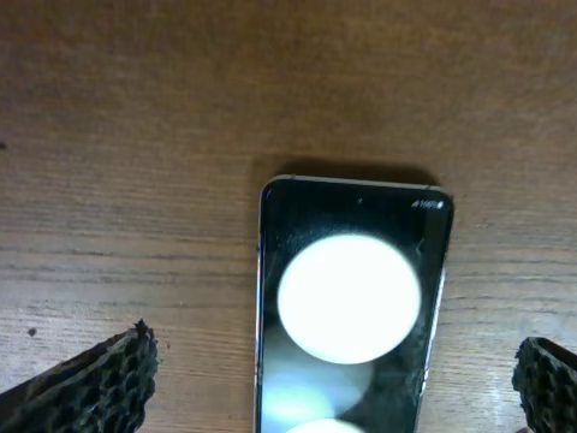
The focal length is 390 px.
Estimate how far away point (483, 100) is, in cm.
14.5
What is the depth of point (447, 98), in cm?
14.4
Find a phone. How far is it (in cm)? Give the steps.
Position in the image: (356, 233)
Edges: (258, 303), (438, 310)
Size in pixels = √((438 - 258)² + (310 - 303)²) = 180 px
Physical size ≈ 7.2 cm
Distance = focal length · physical size / size in pixels = 390 · 7.2 / 180 = 15.6 cm
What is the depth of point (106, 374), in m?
0.076
